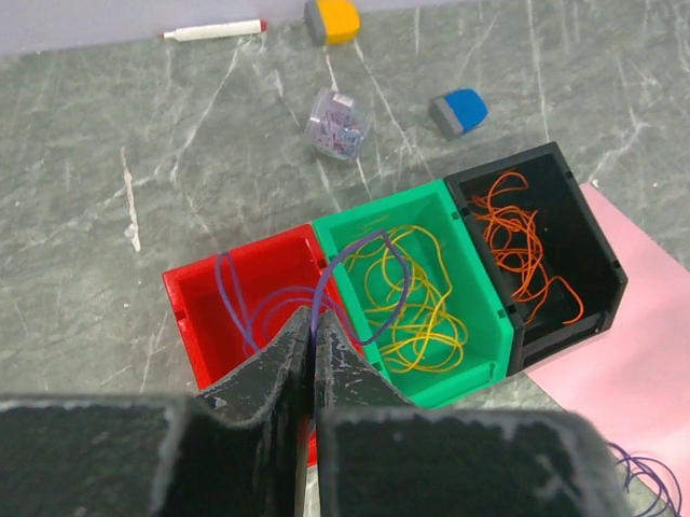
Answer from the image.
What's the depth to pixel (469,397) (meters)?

I'd estimate 0.437 m.

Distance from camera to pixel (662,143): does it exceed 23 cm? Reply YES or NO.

YES

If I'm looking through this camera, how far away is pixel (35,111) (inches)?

It's roughly 17.1 in from the lens.

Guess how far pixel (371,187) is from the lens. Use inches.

I'd say 18.6 in.

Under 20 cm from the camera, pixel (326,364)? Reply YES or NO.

YES

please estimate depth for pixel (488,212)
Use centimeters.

It's roughly 43.9 cm from the lens.

